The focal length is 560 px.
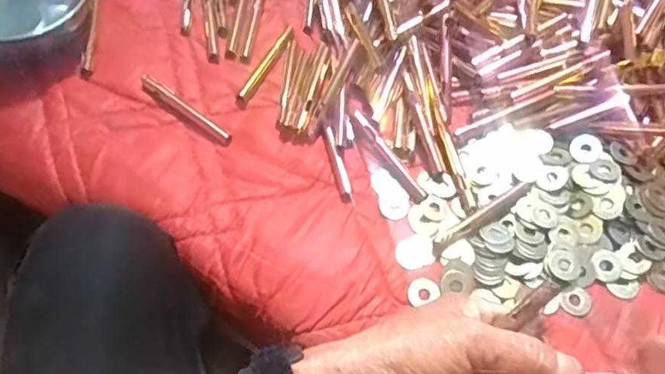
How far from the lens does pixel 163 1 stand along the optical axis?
1.676ft

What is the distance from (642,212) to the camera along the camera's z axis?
0.41 metres

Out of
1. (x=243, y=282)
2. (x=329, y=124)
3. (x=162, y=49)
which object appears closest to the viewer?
(x=243, y=282)

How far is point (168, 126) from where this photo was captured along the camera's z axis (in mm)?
448

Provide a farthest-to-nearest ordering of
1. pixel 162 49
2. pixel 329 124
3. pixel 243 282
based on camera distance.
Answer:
pixel 162 49 → pixel 329 124 → pixel 243 282

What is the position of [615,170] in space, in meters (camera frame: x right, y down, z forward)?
(0.210, -0.012, 0.418)

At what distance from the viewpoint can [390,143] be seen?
1.442 ft

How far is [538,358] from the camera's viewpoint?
28.2cm

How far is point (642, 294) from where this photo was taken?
0.39 m

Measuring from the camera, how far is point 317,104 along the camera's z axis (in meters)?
0.45

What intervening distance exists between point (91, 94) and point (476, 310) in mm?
338

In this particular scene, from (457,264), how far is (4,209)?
0.47 metres

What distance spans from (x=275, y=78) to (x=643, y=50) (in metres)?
0.30

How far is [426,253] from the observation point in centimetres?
40.5

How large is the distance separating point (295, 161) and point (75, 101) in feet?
0.60

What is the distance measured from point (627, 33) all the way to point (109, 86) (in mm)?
423

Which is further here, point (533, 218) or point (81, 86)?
point (81, 86)

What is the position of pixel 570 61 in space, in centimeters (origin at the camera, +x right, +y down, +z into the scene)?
(19.6, -10.3, 46.5)

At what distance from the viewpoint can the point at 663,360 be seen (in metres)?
0.26

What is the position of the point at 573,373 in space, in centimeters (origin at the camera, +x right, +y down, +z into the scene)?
(12.2, 9.4, 28.6)

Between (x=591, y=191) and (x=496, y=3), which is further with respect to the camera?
(x=496, y=3)

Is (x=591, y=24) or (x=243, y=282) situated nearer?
(x=243, y=282)

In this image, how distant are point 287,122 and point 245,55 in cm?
8.4
